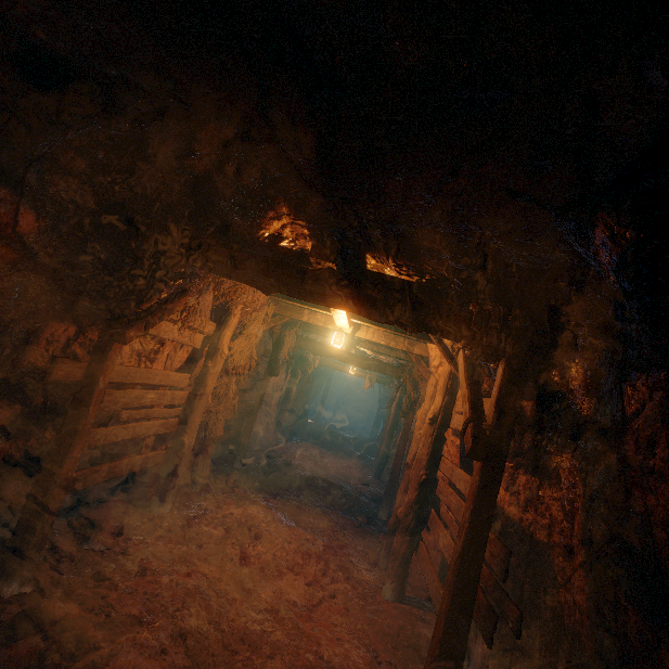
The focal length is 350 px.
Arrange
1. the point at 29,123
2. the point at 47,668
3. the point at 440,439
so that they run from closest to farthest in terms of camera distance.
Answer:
the point at 29,123
the point at 47,668
the point at 440,439

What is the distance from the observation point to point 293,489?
9280 millimetres

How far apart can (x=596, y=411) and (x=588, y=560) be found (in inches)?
43.0

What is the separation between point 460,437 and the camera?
5.97 meters

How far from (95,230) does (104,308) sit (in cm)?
83

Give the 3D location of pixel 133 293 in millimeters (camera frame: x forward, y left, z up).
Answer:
(3898, 2241, 464)

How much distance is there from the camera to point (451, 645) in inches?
117

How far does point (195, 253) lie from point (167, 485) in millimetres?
4462

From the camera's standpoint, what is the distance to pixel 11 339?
3.28 meters

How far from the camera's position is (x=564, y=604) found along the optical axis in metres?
2.86

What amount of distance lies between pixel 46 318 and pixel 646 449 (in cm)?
514

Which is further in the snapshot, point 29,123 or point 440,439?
point 440,439

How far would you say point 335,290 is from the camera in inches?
131

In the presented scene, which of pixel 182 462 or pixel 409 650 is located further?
pixel 182 462

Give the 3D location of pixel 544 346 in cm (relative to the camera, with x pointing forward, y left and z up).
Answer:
(306, -186, -10)

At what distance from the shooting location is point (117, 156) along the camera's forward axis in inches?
132

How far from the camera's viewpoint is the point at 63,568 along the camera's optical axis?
410cm

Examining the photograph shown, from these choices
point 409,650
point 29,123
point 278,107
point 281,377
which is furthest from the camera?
point 281,377

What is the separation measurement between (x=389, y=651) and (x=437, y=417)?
3134 millimetres

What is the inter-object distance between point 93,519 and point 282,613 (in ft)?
9.74

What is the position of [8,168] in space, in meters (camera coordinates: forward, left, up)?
(2.64, 2.46, 1.26)

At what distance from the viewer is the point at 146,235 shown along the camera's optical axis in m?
3.59

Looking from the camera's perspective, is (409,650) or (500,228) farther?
(409,650)
